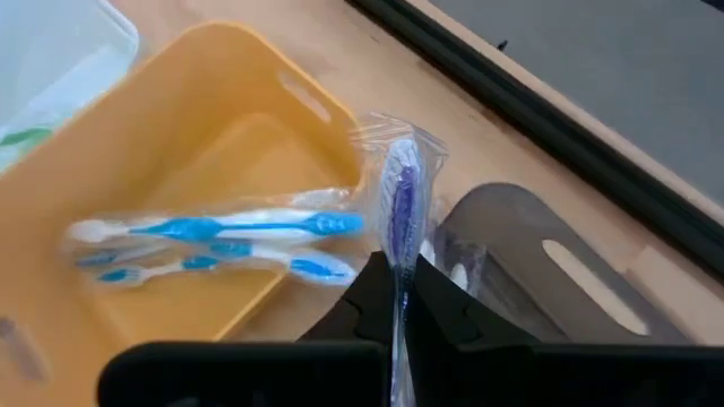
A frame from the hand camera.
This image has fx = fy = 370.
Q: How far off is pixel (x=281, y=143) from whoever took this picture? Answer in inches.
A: Its depth is about 10.6 inches.
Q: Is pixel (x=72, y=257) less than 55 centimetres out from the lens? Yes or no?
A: yes
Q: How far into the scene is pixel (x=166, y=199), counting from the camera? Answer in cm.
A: Roughly 26.2 centimetres from the viewpoint.
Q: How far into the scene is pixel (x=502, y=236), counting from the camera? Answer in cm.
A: It's about 23.5 centimetres away.
